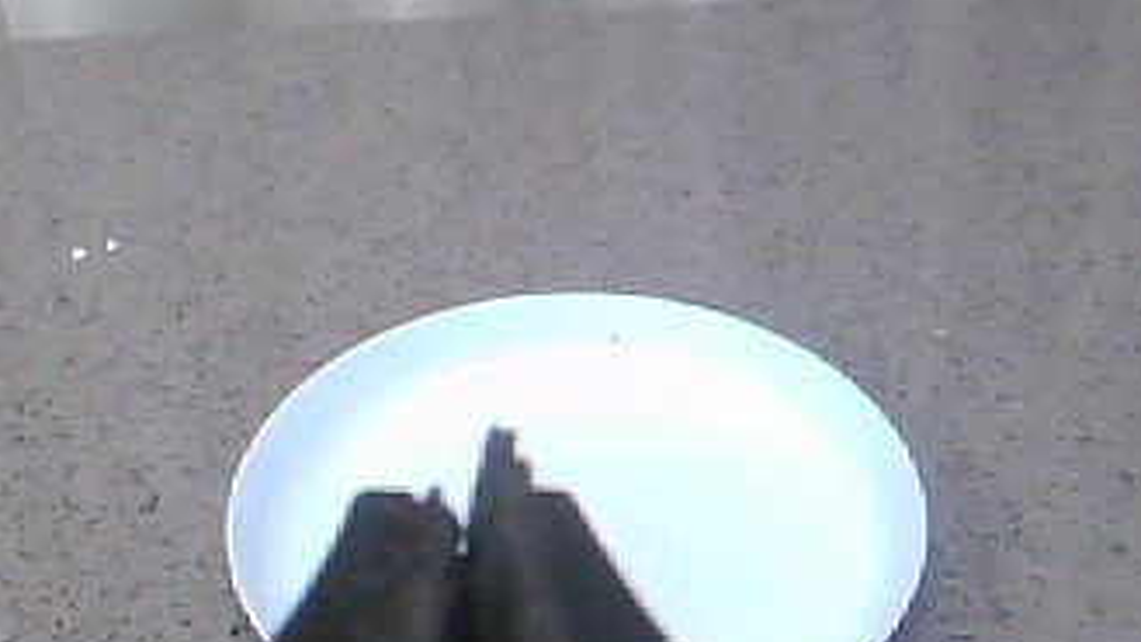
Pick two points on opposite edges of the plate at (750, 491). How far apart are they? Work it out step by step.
True span ~ 18.5 cm
Opposite edges: (262, 427), (922, 560)
Span in pixels = sqrt((922 - 262)**2 + (560 - 427)**2) = 673 px
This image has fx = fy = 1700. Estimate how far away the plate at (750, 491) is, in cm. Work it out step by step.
Depth = focal length * true span / span in pixels = 1700 * 18.5 / 673 = 46.7 cm
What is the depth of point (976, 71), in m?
0.69
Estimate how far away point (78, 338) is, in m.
0.57
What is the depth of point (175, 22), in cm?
77.6
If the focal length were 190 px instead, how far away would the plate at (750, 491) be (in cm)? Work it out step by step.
Depth = focal length * true span / span in pixels = 190 * 18.5 / 673 = 5.2 cm
